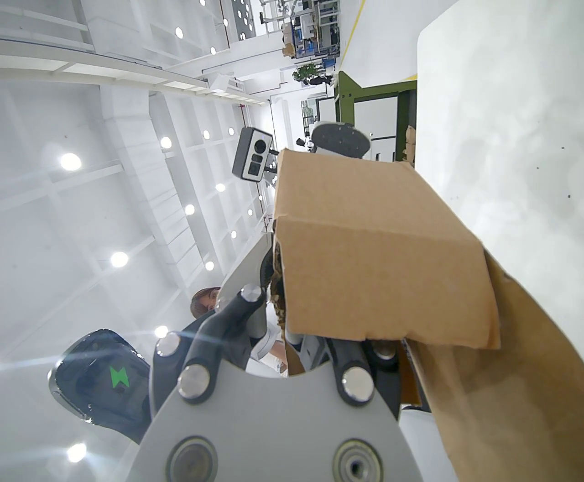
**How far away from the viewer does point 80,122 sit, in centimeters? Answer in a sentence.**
Point 80,122 is at a depth of 328.6 cm.

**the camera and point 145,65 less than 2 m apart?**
nope

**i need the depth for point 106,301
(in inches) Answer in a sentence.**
From the lens, point 106,301 is about 135.7 in away.

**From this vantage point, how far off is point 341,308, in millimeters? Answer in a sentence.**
Point 341,308 lies at roughly 66 mm from the camera.

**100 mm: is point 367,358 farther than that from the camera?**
nope

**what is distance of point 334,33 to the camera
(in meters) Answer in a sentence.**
From where the picture was taken, point 334,33 is about 4.039 m away.

